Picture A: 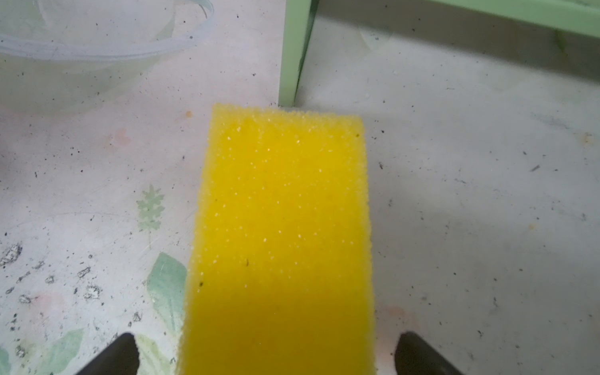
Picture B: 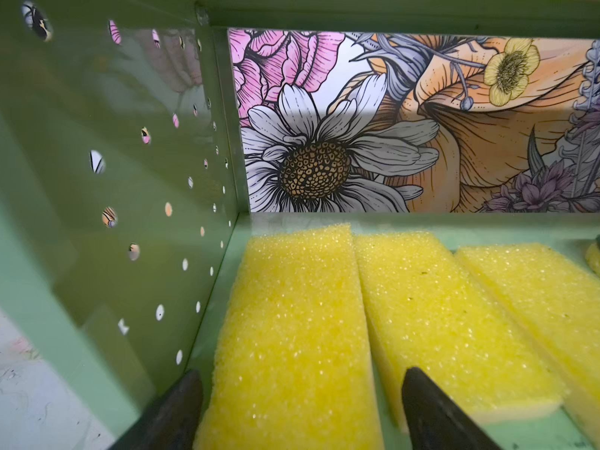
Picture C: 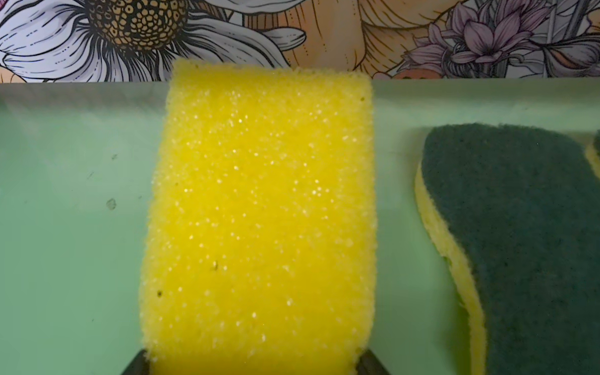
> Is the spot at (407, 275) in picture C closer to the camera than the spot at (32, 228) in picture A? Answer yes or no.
Yes.
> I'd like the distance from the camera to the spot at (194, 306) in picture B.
14.0 cm.
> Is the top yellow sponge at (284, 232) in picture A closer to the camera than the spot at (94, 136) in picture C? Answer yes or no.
Yes.
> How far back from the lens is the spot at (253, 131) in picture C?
10.4 cm.
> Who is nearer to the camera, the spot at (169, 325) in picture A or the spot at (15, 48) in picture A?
The spot at (169, 325) in picture A.
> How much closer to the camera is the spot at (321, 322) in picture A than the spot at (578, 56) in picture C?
26.5 cm.
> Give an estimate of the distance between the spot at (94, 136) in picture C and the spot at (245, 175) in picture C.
14.0 cm.
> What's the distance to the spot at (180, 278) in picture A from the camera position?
18.9 cm.
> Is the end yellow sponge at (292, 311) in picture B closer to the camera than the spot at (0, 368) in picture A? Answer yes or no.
Yes.
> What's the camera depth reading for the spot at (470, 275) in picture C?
13.4 cm.
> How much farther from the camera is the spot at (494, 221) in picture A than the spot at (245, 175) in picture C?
14.0 cm.
